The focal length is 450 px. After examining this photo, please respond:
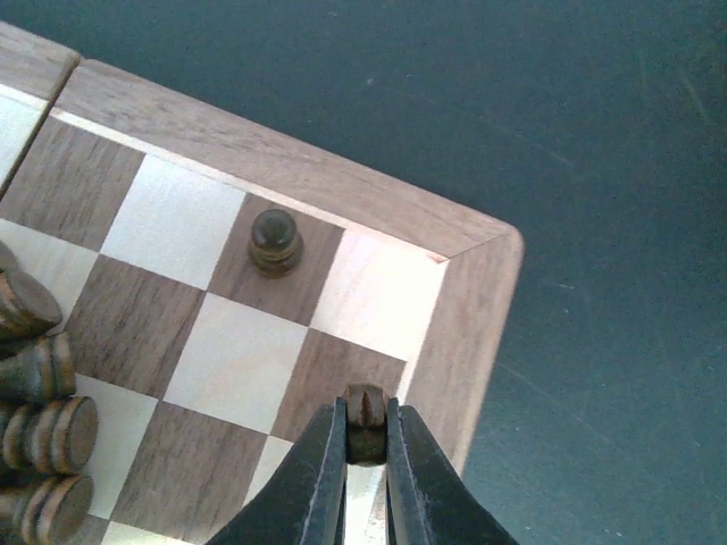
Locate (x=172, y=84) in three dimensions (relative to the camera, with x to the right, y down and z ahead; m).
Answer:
(-0.068, -0.067, 0.155)

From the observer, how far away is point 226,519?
11.4 centimetres

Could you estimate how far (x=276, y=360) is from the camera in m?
0.122

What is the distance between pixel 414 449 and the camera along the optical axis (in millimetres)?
70

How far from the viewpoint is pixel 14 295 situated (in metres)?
0.101

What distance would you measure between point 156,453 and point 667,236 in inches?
7.78

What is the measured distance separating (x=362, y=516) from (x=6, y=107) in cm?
14.7

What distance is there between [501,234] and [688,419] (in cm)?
10.8

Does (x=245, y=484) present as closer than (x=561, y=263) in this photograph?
Yes

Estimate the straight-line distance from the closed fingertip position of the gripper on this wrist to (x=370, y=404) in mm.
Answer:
11

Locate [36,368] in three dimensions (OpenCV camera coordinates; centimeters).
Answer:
(-7.3, 2.1, 9.9)

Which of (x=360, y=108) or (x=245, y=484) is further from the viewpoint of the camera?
(x=360, y=108)

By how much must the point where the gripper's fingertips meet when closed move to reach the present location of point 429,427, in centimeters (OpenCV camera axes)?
(1.8, 1.0, 3.1)

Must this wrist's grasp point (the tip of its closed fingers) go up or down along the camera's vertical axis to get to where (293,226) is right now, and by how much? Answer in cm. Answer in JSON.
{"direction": "up", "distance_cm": 4.4}

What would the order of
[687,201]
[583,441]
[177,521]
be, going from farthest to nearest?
[687,201]
[583,441]
[177,521]

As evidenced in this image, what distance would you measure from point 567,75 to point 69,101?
0.181m

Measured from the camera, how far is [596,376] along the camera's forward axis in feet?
0.537

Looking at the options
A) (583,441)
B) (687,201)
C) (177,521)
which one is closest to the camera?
(177,521)

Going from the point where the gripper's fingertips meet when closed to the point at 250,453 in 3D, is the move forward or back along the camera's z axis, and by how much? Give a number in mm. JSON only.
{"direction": "forward", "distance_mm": 22}

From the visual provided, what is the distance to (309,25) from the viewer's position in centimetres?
16.7

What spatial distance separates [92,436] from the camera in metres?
0.108

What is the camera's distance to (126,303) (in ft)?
0.386

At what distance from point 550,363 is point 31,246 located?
16.6 cm

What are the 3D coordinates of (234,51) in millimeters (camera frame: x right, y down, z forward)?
(-47, -81, 160)

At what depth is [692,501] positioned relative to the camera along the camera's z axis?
6.38 inches

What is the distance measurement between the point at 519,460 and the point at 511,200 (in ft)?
0.309

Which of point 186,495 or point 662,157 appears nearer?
point 186,495
